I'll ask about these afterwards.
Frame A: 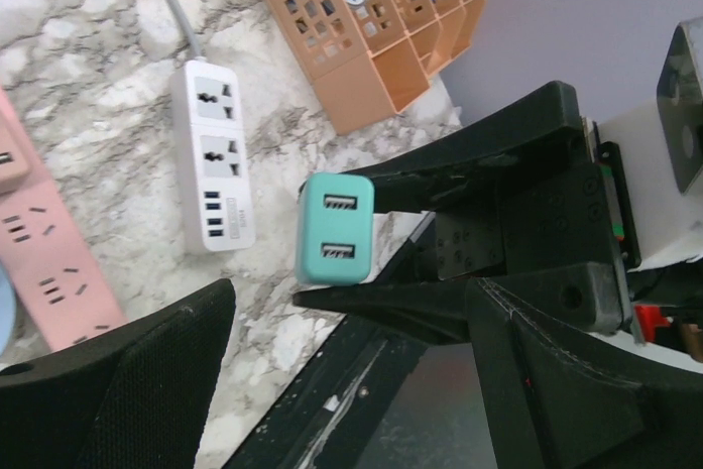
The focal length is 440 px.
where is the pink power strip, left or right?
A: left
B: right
A
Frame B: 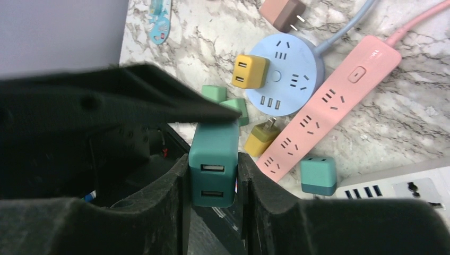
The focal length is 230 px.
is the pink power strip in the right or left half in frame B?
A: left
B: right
B
